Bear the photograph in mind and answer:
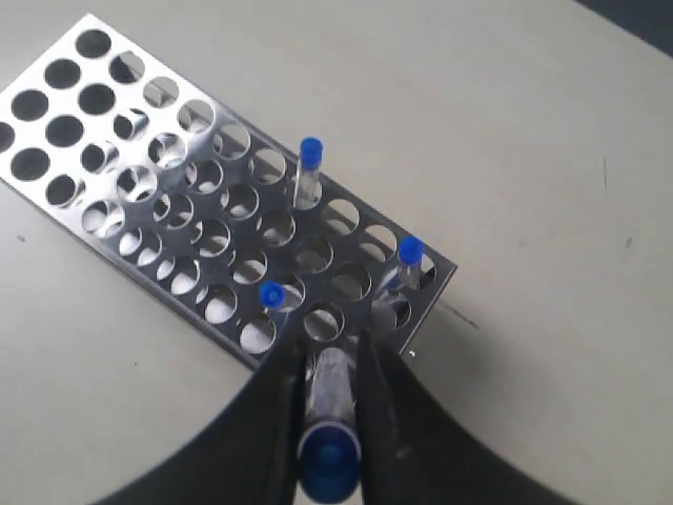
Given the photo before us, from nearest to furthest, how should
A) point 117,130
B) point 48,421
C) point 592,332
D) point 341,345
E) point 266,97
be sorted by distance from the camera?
point 341,345 < point 117,130 < point 48,421 < point 592,332 < point 266,97

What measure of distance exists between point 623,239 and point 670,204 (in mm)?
52

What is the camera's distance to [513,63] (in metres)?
0.437

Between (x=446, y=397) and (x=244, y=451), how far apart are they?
30.5cm

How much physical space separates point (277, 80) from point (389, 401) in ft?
1.201

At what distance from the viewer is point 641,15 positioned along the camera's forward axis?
0.461m

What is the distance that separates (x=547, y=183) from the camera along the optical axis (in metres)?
0.405

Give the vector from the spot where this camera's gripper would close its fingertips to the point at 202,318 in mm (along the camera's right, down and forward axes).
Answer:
(-69, 14, 151)

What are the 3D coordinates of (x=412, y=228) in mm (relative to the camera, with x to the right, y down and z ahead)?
(58, -1, 387)

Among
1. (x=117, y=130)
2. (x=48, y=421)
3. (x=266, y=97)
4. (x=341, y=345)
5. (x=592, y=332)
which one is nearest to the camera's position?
(x=341, y=345)

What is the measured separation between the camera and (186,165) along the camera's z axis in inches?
11.74

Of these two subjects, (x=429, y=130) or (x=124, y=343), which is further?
(x=429, y=130)

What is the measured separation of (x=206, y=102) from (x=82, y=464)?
23.4 cm

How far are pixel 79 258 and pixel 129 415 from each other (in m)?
0.112

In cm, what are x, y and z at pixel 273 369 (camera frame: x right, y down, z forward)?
(-1.1, 2.6, 9.5)

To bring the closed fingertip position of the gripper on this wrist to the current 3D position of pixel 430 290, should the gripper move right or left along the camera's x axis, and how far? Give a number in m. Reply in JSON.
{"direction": "right", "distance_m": 0.052}

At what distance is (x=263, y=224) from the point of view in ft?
0.957

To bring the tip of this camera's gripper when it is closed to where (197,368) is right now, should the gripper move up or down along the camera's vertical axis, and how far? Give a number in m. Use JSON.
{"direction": "down", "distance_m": 0.059}

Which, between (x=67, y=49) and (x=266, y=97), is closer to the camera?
(x=67, y=49)

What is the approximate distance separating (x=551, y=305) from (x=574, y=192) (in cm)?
9.4

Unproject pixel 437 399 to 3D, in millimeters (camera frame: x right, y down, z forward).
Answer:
(69, 113, 350)

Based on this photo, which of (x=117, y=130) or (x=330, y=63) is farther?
(x=330, y=63)

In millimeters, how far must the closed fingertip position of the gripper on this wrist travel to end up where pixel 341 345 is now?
153

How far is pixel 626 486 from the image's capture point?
34.1cm

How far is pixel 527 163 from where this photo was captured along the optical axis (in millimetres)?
409

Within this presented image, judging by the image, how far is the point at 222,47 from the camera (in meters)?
0.421

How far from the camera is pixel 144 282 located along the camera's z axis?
0.275m
